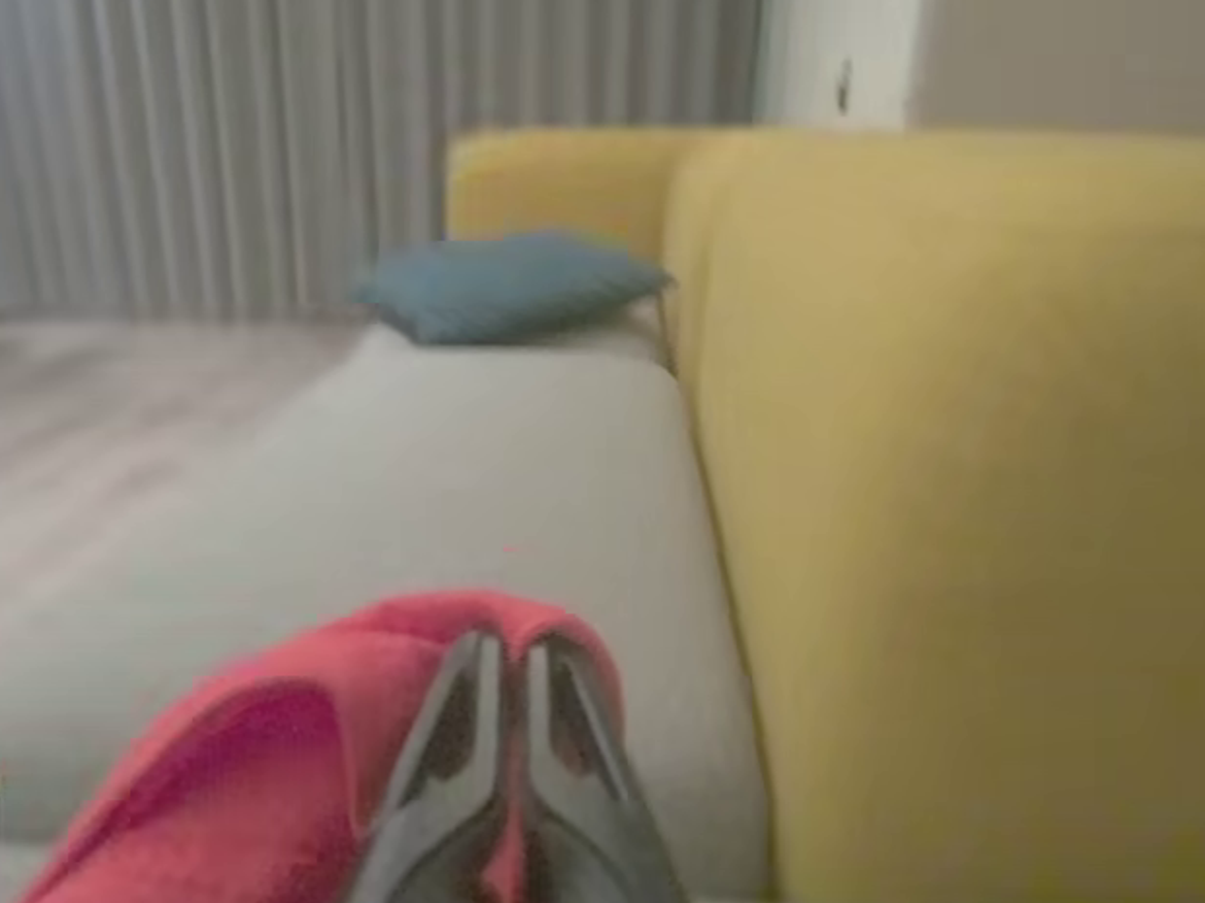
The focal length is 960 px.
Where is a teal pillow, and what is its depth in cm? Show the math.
Position in the image: (508, 288)
Endpoints: (365, 304), (662, 273)
Size in the image = √((662 − 365)² + (304 − 273)²) = 299 px
Physical size ≈ 53.3 cm
Depth = focal length × physical size ÷ size in the image = 960 × 53.3 ÷ 299 = 171.1 cm
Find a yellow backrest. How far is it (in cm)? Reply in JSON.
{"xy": [1137, 391], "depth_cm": 39.4}
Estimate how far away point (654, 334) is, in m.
1.802
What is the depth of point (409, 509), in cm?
88.0
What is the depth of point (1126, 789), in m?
0.466
